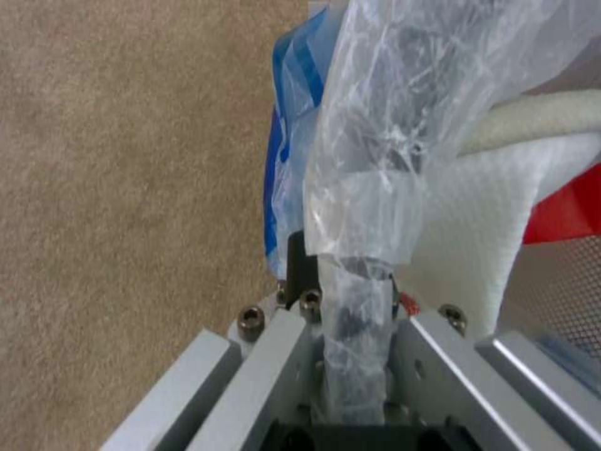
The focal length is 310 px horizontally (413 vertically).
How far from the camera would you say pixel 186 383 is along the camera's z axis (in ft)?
0.235

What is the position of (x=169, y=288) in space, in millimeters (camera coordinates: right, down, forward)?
(-136, 48, 320)

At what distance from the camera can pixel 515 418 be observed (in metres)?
0.063

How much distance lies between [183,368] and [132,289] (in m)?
0.278

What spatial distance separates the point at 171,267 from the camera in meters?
0.325

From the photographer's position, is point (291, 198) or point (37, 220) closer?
point (291, 198)

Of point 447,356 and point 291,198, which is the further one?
point 291,198

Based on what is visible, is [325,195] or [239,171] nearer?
[325,195]

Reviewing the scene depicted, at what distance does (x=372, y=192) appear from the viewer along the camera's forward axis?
9.6 cm

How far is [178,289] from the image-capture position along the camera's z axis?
0.322 meters

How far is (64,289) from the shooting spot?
0.298 meters

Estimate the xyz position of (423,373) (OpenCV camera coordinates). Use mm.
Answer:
(35, 31, 86)

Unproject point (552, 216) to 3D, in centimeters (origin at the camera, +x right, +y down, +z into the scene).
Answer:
(16.1, -0.5, 19.2)

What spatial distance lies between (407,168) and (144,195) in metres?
0.312

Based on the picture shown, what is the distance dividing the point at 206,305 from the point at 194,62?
0.736 feet

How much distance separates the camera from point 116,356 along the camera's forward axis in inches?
11.68

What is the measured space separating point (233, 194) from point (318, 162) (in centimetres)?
26.7

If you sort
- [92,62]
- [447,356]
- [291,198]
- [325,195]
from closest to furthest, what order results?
[447,356]
[325,195]
[291,198]
[92,62]

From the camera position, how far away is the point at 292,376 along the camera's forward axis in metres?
0.082

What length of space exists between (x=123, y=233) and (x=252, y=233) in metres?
0.136

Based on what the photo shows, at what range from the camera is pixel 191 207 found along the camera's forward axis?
1.124 feet

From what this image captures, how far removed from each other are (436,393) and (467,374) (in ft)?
0.038

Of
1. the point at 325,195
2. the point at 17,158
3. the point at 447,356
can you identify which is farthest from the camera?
the point at 17,158
